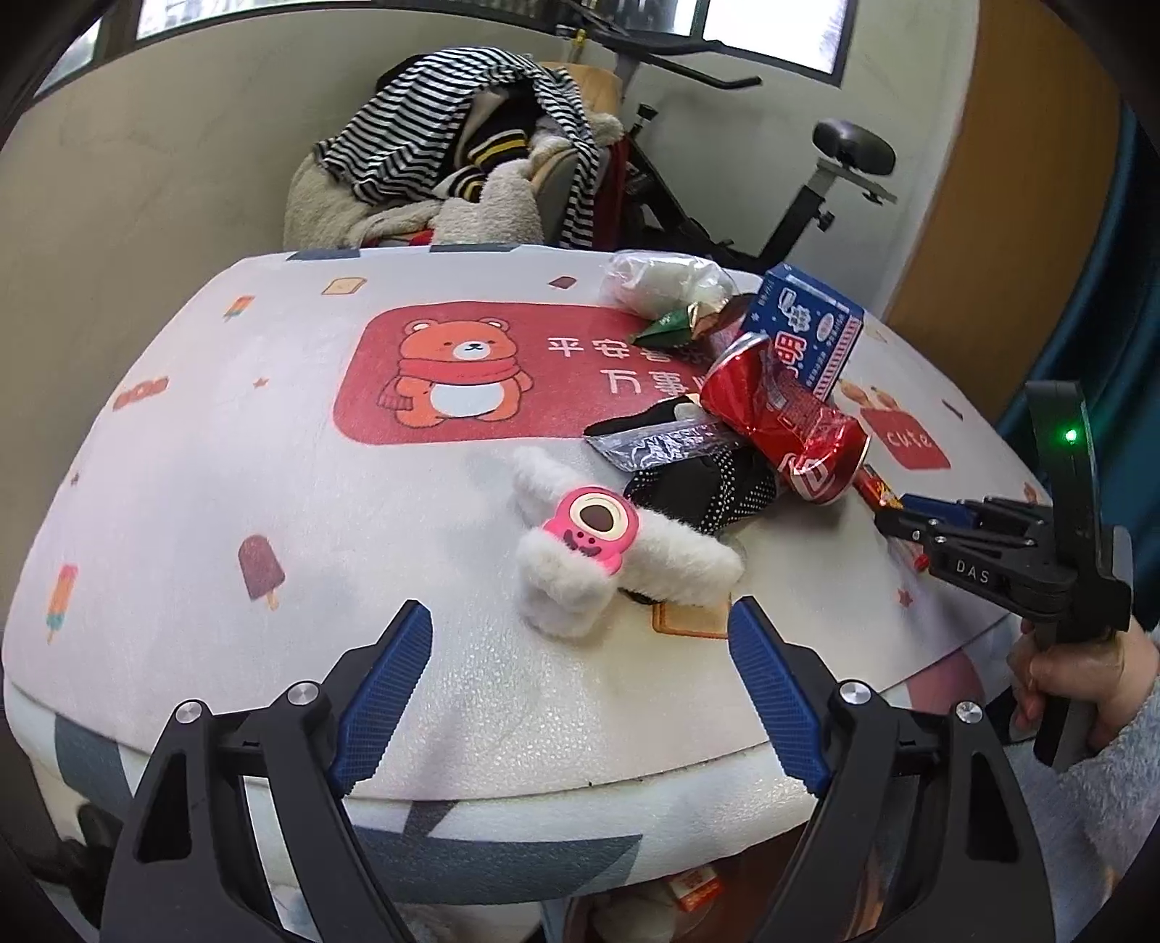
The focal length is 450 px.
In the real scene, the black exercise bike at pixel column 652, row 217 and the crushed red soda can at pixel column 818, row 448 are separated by 1087mm, point to point.
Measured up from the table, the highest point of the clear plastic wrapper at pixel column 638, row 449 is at 38mm.
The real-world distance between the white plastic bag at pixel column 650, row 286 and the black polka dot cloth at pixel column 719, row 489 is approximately 205mm.
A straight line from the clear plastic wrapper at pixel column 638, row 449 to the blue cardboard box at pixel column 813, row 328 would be 173mm long.
